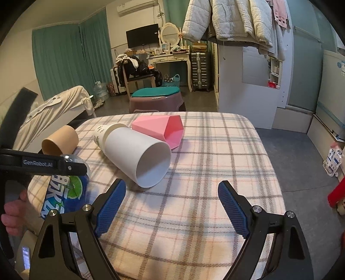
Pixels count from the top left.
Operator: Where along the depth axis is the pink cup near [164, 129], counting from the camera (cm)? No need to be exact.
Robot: Around 22 cm.
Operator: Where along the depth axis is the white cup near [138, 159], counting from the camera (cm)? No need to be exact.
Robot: Around 15 cm.
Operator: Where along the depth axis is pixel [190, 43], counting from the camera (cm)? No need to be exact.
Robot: Around 191 cm.
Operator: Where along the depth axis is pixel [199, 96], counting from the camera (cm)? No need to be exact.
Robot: Around 199 cm.
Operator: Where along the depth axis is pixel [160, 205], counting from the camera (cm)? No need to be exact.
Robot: Around 17 cm.
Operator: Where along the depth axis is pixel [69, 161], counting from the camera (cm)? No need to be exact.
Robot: Around 16 cm.
